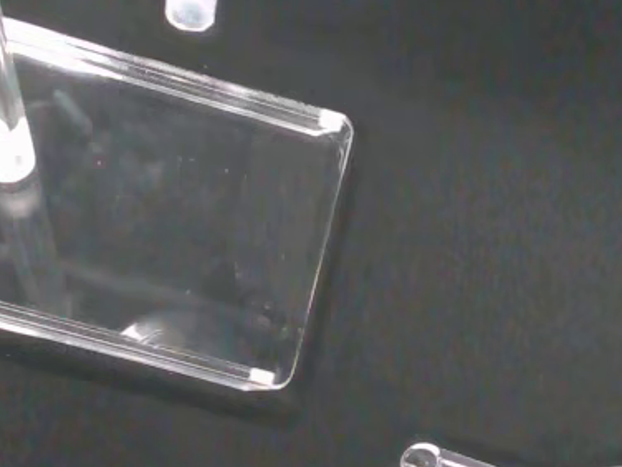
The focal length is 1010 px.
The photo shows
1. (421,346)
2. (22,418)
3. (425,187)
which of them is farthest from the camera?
(425,187)

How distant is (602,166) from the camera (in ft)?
1.130

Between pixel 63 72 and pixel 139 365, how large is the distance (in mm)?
101

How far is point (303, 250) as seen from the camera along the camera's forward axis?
31.5cm

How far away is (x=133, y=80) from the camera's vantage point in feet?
1.085

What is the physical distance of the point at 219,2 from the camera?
1.143 feet

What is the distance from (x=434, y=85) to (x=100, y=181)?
118 millimetres

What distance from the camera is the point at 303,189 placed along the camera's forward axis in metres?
0.324

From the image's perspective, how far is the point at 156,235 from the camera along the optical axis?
311 millimetres

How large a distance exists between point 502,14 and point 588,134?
5.5 cm

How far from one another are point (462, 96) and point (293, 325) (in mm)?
103

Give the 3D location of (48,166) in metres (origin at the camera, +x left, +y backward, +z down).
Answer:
(0.081, -0.315, -0.021)

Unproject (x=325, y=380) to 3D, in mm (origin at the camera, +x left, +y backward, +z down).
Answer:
(-4, -301, 44)

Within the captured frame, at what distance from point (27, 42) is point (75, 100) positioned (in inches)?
1.02

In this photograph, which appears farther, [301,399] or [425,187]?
[425,187]

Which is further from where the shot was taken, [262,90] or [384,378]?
[262,90]

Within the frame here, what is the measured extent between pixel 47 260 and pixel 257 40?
10.4 cm

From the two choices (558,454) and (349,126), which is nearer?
(558,454)

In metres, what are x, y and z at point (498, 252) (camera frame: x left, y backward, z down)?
(-0.061, -0.326, 0.006)

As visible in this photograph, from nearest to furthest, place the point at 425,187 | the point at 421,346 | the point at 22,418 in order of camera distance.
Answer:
the point at 22,418 < the point at 421,346 < the point at 425,187

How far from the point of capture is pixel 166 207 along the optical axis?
31.5cm

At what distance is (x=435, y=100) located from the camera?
345 mm

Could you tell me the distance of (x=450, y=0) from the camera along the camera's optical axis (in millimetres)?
363
